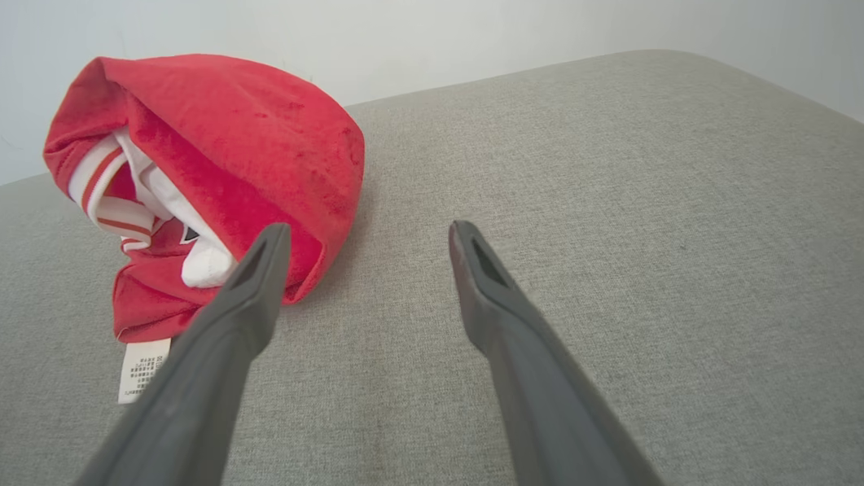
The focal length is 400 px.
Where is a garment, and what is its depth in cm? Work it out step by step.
Location: (203, 146)
Edge pixels: (84, 211), (361, 133)
Size in the image = sqrt((361 - 84)**2 + (211 - 133)**2) = 288 px
Actual size ~ 15.4 cm
Distance from the camera = focal length * actual size / size in the image = 400 * 15.4 / 288 = 21.4 cm
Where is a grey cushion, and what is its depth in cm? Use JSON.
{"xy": [681, 199], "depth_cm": 23.5}
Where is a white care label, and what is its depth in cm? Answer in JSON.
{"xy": [145, 354], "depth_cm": 22.1}
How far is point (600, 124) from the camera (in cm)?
31.5
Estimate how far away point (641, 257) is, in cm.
21.0
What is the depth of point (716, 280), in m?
0.193
